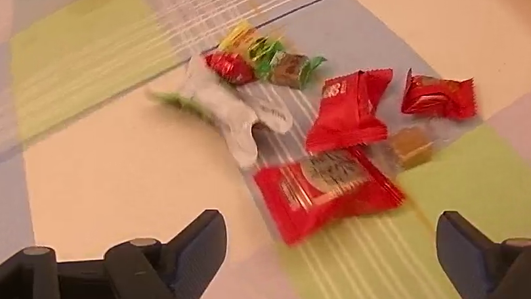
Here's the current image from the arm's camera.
Confirm or deny: the red candied-date packet at <310, 193> is wider than 0.97 inches. Format: JSON
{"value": true}
The red candied-date packet at <310, 193> length, in inches? Format: JSON
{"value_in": 2.5}
Let me know the depth of the red candied-date packet at <310, 193>. In inches, please. Format: JSON
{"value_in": 9.5}
